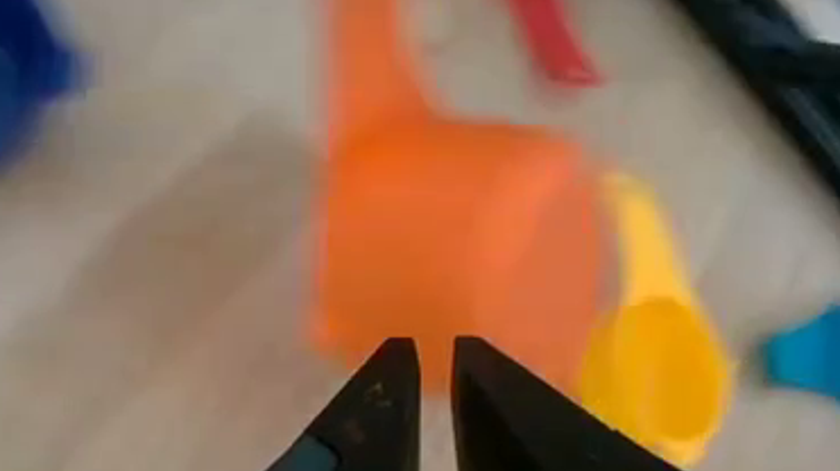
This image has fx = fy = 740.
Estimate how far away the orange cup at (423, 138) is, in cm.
18.7
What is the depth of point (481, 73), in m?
0.38
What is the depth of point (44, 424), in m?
0.25
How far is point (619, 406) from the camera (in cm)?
32.9
